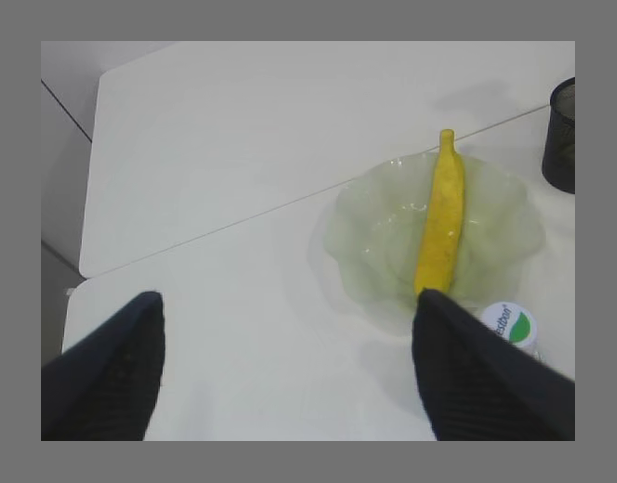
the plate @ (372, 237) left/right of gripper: right
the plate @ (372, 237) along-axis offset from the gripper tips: 40 centimeters
